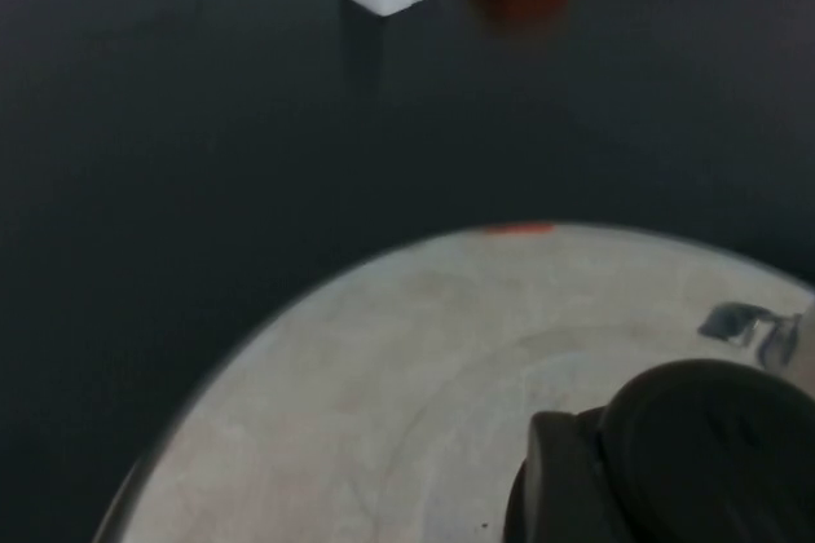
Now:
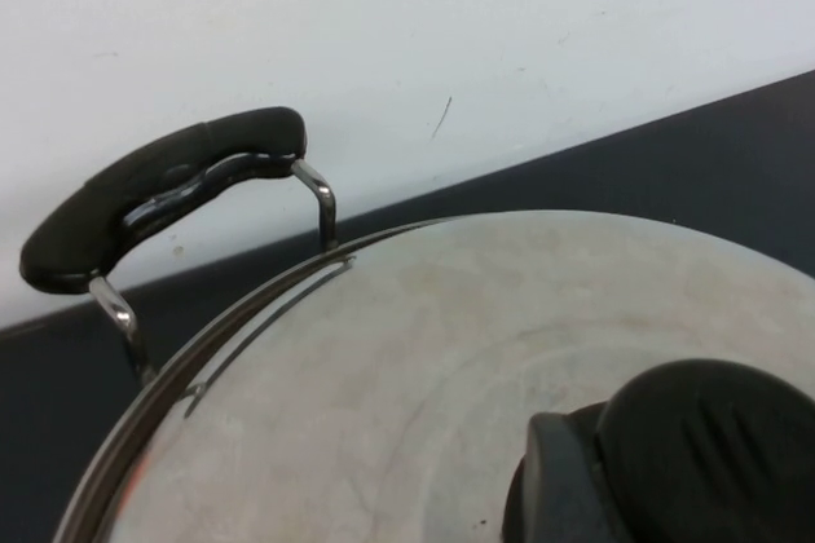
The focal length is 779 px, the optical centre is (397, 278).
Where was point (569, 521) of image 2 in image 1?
on the gripper
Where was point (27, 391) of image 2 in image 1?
[627, 7]
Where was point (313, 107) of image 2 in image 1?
out of view
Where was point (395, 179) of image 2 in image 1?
out of view
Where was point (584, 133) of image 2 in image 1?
out of view
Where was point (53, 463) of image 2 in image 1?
[674, 50]
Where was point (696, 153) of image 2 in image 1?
out of view
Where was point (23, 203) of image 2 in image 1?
out of view
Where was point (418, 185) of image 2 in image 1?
out of view
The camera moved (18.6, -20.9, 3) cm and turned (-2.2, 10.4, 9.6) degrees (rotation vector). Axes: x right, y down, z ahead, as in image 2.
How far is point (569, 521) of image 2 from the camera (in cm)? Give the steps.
In image 1: it moves with the camera, so can't triangulate
Estimated depth ≈ 8.2 cm
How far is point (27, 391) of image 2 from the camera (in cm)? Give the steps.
In image 1: (627, 7)
Lens distortion: small
With the camera's turn undone = (627, 7) rotated by (2.2, -10.4, -9.6) degrees = (433, -41)
Parallax in y = -41 - 391 = -432 px
Pixels from centre = -41 - 278 = -319 px
Depth = (focal length · move down - pixels from centre · move ahead) / parallax = (779 · (-20.9) - (-319) · 3) / (-432) = (-16281.1 - (-957)) / (-432) = -15324.1 / (-432) = 35.5 cm
